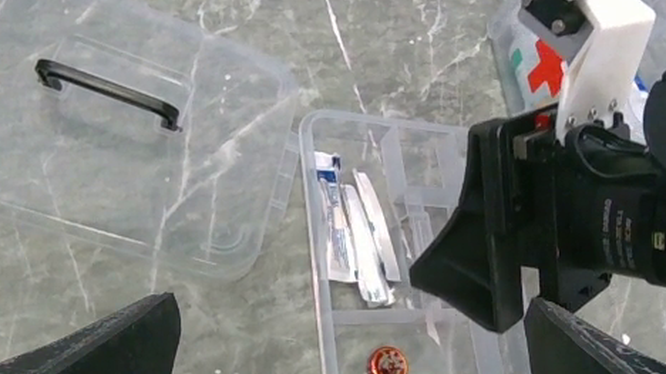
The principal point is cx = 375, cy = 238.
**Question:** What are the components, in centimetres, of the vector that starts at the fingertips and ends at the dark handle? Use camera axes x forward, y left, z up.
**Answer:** (18.4, 16.8, 10.9)

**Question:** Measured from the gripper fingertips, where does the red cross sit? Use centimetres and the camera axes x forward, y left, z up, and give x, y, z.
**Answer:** (35.1, -14.6, 15.1)

